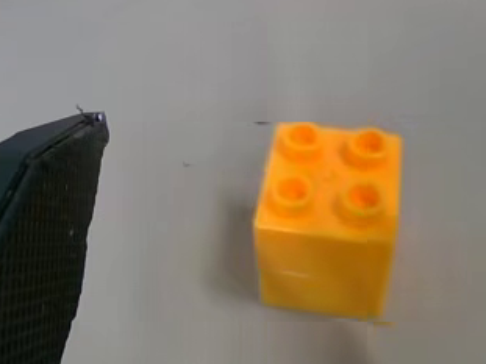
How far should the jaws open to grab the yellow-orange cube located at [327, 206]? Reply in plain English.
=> The width of the yellow-orange cube located at [327, 206] is 30mm.
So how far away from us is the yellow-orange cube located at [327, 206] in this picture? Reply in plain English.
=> Along the camera's viewing axis, the yellow-orange cube located at [327, 206] is 136mm out.
